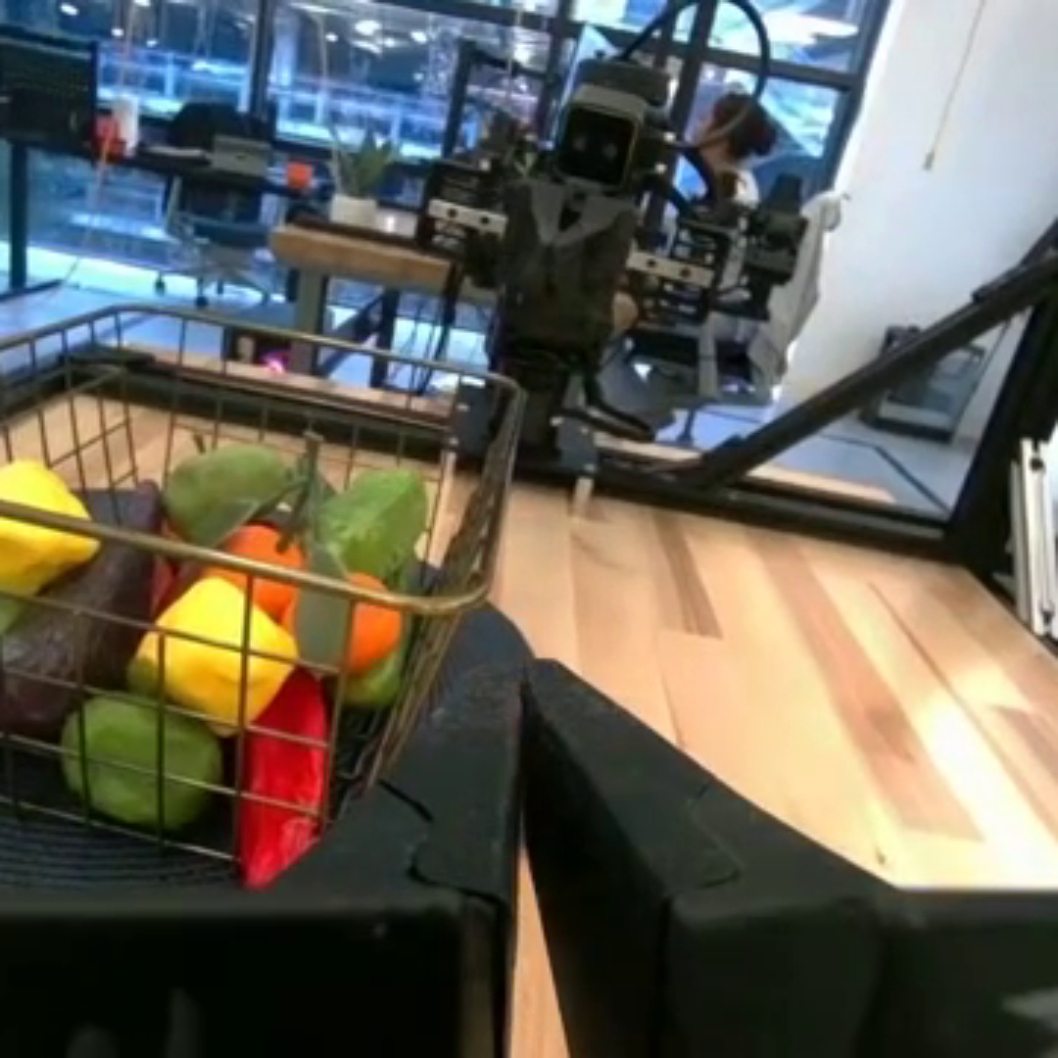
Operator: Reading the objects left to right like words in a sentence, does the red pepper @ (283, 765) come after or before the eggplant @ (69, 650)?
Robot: After
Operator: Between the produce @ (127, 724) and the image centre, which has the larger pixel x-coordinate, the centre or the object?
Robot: The centre
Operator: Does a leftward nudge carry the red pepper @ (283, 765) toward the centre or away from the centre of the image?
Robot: Away from the centre
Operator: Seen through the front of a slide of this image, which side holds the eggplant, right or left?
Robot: Left
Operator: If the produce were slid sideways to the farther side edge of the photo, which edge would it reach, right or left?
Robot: Right
